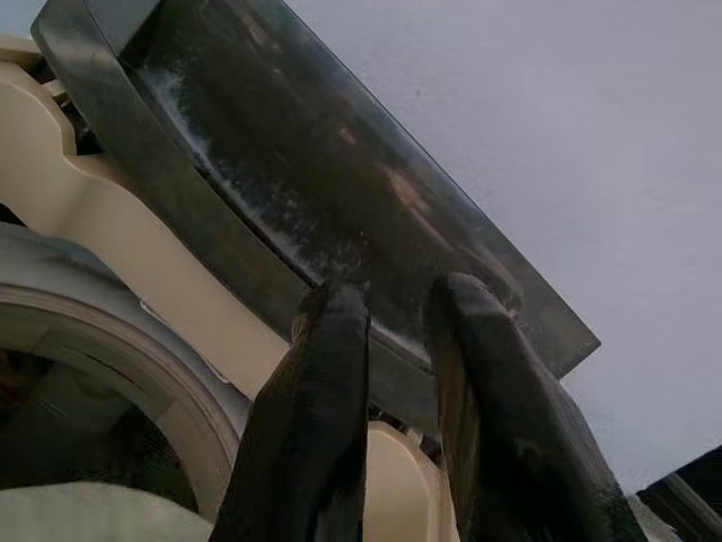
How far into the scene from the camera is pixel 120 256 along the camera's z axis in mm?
363

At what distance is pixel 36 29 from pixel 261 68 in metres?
0.15

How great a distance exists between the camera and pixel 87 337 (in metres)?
0.41

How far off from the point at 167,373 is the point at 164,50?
273mm

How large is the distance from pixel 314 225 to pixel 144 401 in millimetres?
245

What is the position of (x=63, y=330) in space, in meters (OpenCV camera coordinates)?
(-0.263, 0.061, 0.409)

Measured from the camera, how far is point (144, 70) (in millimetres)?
329

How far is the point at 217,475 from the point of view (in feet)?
1.44

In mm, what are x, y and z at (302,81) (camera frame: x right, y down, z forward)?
(-41, -137, 348)

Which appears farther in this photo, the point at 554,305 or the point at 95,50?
the point at 554,305

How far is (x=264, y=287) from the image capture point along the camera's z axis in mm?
353

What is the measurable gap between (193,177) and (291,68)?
0.11 metres

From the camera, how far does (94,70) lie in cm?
31.9

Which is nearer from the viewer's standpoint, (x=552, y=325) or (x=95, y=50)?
(x=95, y=50)

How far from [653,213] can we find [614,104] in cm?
11.8

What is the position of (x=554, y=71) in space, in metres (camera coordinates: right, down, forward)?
(0.191, -0.184, 0.440)

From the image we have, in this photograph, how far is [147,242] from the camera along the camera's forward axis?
356mm

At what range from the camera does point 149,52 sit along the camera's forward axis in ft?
1.07

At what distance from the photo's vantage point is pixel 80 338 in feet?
1.36

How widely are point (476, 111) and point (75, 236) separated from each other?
0.38m
